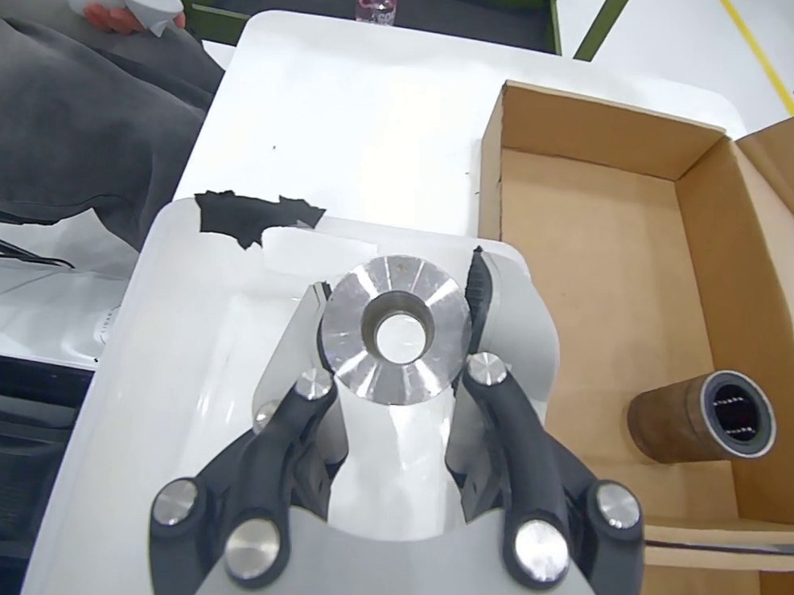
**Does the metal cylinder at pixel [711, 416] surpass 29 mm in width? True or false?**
True.

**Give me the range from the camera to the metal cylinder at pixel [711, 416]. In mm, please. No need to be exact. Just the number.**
212

